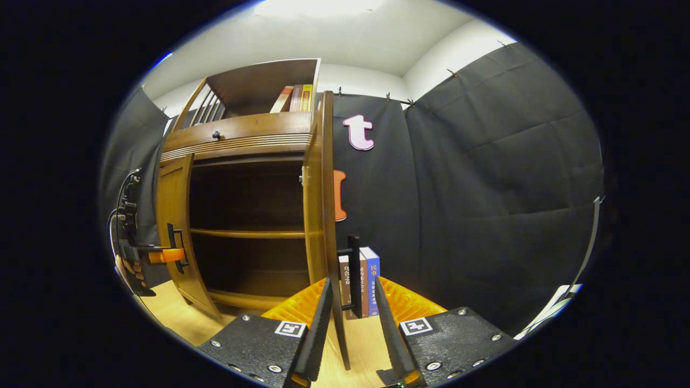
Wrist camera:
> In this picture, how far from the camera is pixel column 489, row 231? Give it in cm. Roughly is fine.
56 cm.
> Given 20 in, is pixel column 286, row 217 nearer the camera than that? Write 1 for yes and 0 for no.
0
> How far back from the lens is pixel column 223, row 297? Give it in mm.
357 mm.
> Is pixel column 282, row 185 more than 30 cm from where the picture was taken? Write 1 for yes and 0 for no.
1
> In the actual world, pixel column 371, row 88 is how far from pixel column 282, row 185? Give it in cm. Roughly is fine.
209 cm.
